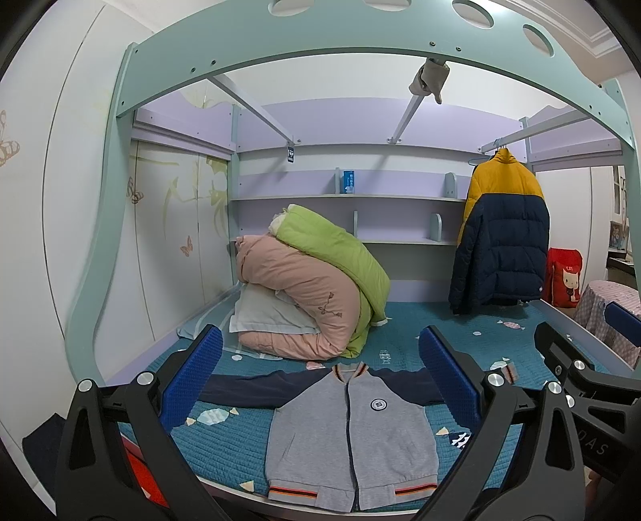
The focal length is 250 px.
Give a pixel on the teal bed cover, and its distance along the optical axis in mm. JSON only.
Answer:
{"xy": [224, 449], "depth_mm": 449}

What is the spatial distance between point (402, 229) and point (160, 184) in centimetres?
119.8

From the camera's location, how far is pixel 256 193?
1402mm

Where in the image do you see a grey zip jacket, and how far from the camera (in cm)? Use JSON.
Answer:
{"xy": [353, 433], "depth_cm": 52.7}

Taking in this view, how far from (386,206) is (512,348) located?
0.96 meters

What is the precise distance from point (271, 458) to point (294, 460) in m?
0.06

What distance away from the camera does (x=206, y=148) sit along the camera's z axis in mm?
1062

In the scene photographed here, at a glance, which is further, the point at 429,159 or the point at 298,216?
the point at 429,159

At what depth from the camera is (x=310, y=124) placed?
1262mm

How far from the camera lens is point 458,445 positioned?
1.373ft

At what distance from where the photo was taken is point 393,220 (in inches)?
50.21

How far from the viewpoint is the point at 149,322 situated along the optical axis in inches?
30.25

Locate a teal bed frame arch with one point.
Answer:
(361,44)

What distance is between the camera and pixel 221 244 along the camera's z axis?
4.355ft

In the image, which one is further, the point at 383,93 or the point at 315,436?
the point at 383,93

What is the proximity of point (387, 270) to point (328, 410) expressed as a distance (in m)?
0.93

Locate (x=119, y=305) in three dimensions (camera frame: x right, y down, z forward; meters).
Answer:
(-0.687, 0.158, 0.620)

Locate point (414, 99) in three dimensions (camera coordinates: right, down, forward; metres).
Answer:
(0.308, -0.518, 0.625)

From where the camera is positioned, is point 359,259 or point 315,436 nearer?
point 315,436

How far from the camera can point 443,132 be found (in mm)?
1105
